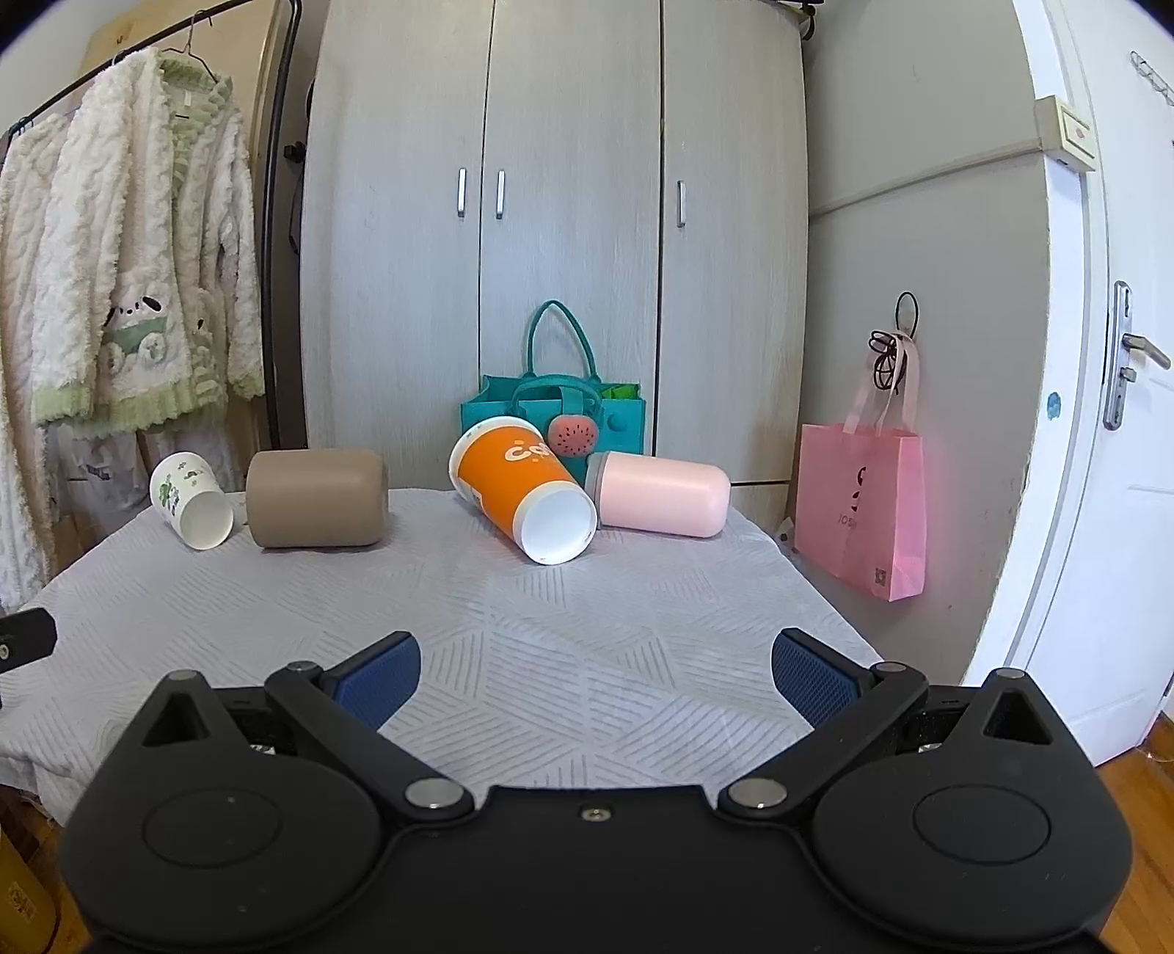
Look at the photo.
A grasp on the orange cup located at (503, 468) requires a jaw opening of about 0.07 m.
The orange cup located at (503, 468) has a depth from the camera of 0.40 m.
The distance separating the pink tumbler located at (658, 494) and the orange cup located at (503, 468) is roughly 0.12 m.
